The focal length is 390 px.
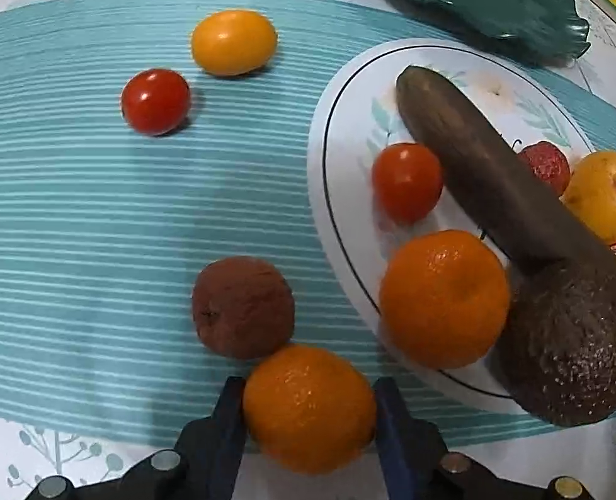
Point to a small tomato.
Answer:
(407, 181)

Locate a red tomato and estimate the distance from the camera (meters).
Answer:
[155,101], 0.128 meters

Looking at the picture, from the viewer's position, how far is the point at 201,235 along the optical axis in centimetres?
13.8

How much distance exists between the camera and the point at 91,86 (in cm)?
15.0

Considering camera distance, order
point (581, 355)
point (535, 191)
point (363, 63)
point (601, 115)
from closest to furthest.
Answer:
1. point (581, 355)
2. point (535, 191)
3. point (363, 63)
4. point (601, 115)

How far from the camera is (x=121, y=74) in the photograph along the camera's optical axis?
154 millimetres

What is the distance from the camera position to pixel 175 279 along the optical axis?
0.131 m

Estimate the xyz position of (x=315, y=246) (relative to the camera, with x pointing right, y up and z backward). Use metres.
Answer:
(0.003, 0.001, -0.144)

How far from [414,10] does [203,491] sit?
260mm

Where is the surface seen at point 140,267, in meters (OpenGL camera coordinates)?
(-0.060, -0.005, -0.130)

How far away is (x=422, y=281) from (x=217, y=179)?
85 millimetres

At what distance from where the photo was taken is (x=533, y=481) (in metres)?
0.130

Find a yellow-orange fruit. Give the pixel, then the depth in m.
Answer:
(233,41), 0.139 m

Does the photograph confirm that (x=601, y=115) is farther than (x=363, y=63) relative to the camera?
Yes

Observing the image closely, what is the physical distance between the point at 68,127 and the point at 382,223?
142 mm

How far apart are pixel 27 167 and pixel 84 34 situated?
0.085 metres

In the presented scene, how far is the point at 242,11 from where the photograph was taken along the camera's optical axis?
14.1 cm

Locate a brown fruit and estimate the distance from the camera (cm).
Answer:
(242, 315), 10.5 cm

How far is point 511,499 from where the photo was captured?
0.063 meters

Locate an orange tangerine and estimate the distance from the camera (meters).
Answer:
[308,407], 0.095 meters

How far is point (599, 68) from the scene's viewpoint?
24.5 centimetres
